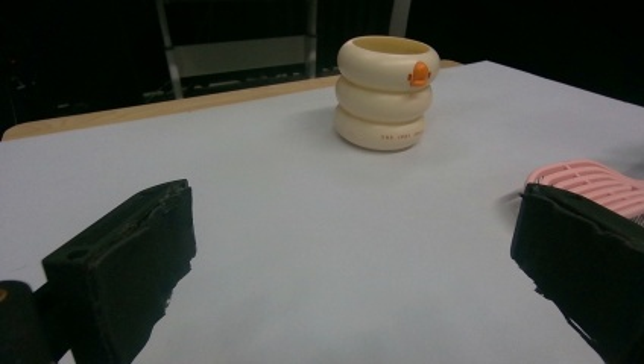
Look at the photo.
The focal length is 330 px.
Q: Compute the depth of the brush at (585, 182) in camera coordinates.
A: 264 millimetres
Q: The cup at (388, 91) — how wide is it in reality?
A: 95 millimetres
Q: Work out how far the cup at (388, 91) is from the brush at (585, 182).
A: 180 millimetres
